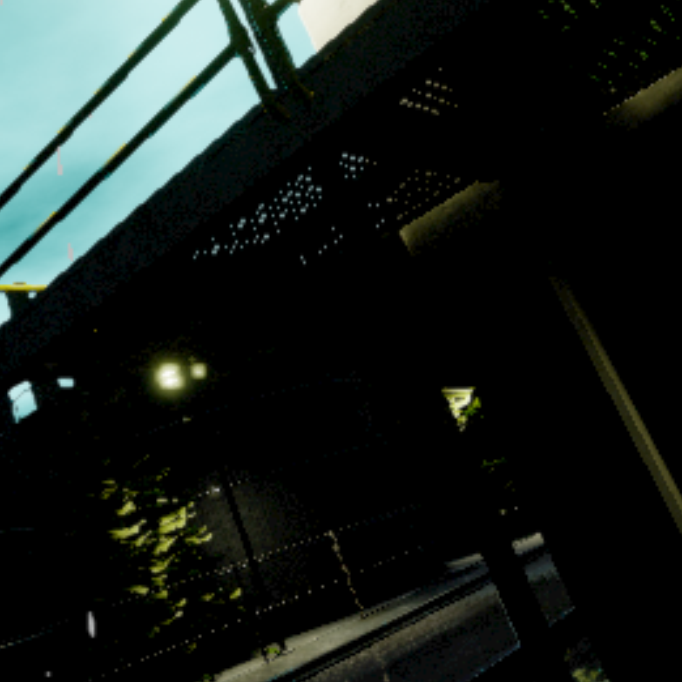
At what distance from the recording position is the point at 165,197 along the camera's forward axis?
5.21m

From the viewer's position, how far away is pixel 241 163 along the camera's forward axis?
16.0 ft

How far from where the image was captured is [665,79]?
259 inches

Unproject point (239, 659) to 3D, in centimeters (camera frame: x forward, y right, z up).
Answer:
(3028, -381, -1137)

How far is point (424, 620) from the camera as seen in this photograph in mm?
25881

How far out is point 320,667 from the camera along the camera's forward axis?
22.4m

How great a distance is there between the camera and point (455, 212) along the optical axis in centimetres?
723

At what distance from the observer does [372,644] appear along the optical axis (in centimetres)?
2412

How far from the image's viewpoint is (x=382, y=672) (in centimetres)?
1920

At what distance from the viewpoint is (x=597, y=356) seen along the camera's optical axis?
22.1 feet
